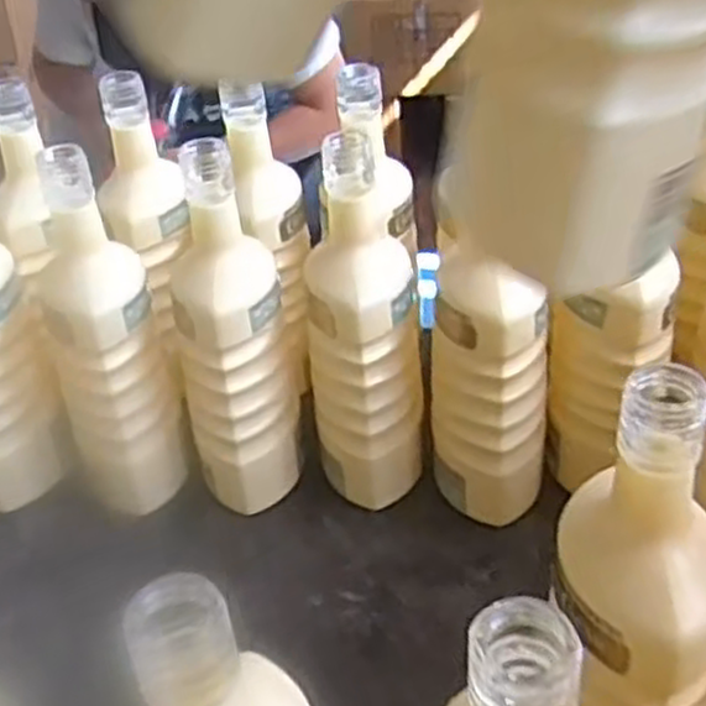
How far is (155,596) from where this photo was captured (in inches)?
10.72

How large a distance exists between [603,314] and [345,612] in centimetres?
24.3

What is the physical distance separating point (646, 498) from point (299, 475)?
1.135 feet

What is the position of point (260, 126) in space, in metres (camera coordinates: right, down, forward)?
(-0.066, -0.160, 0.644)

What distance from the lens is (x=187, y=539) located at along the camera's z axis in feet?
2.060

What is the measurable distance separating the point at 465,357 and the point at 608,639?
21.9cm

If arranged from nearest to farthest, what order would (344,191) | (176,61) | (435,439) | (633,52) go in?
(633,52)
(176,61)
(344,191)
(435,439)

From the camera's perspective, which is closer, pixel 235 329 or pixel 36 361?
pixel 235 329

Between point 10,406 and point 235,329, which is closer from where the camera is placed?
point 235,329

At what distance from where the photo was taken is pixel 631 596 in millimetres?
350

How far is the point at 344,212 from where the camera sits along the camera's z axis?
551 mm

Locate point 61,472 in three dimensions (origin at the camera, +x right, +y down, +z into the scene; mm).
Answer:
(-215, 88, 682)

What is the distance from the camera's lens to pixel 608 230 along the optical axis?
0.248 meters

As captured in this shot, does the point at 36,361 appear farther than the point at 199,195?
Yes

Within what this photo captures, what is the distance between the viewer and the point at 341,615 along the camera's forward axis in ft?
1.898

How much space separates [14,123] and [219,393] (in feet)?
0.848

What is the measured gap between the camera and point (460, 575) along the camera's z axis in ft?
1.948

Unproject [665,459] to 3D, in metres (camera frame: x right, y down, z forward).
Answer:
(0.116, 0.039, 0.339)

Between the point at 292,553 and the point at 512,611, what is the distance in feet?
1.215

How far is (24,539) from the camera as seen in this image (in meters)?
0.652

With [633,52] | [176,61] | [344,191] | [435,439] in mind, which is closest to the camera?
[633,52]

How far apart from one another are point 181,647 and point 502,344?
0.306 meters

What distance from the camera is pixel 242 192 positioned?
0.652 m
